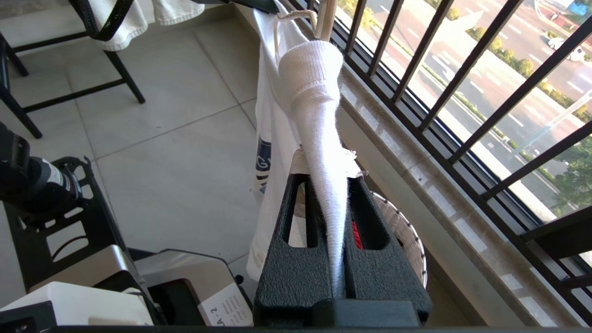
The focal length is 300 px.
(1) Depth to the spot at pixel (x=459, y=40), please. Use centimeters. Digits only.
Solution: 74.5
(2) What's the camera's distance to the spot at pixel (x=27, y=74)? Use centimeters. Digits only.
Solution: 130.9
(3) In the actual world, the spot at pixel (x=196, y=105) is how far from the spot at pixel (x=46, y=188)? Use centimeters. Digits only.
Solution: 85.5
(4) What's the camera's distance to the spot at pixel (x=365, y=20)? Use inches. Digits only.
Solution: 39.1
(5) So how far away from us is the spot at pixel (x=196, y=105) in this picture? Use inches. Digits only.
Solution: 51.5
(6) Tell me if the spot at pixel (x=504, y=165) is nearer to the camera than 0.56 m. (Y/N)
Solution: N
